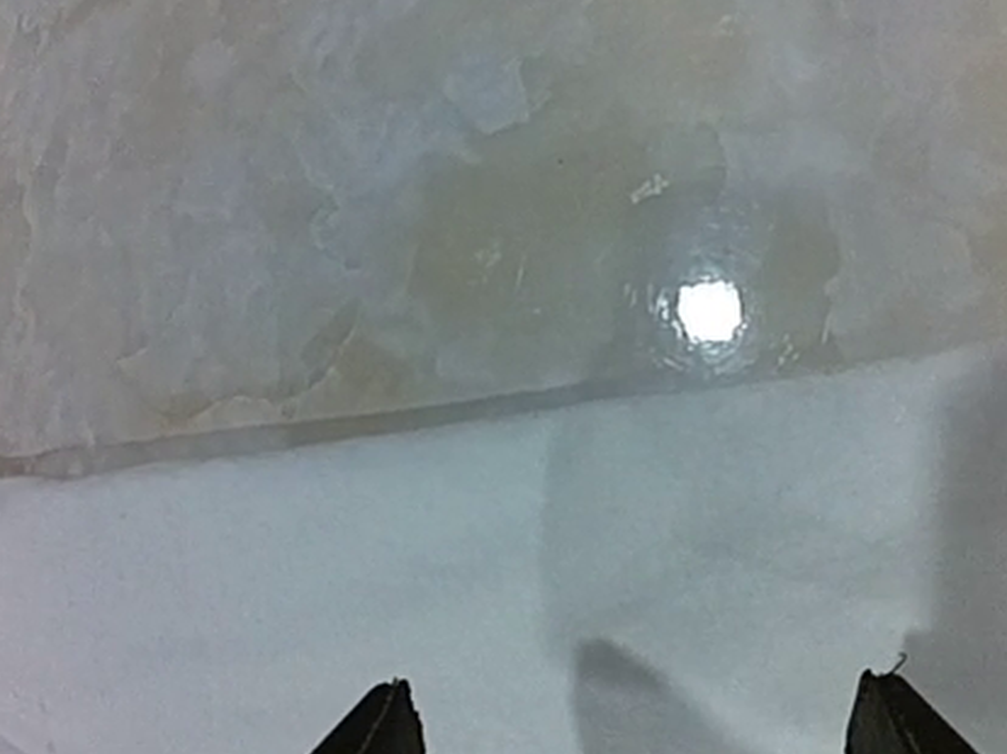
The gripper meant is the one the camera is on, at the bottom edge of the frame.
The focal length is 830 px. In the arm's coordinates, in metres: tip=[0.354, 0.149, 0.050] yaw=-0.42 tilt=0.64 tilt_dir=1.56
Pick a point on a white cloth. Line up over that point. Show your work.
White cloth: at (769, 548)
Spot straight below the gripper: (703, 643)
Offset right in the picture ≈ 0.012 m
Offset up in the picture ≈ 0.017 m
Picture right, in the arm's axes = (cos(yaw), sin(yaw)) = (cos(-0.42), sin(-0.42)) = (0.913, -0.408)
Picture up, in the arm's axes = (-sin(yaw), cos(yaw)) = (0.408, 0.913)
Move = offset right * picture right + offset up * picture up = 0.012 * (0.913, -0.408) + 0.017 * (0.408, 0.913) = (0.018, 0.011) m
Target = tip + move = (0.354, 0.149) + (0.018, 0.011) = (0.372, 0.160) m
Length of the move = sqrt(0.018^2 + 0.011^2) = 0.021 m
Lined up already (within 0.02 m)? 0.021 >= 0.02, so no
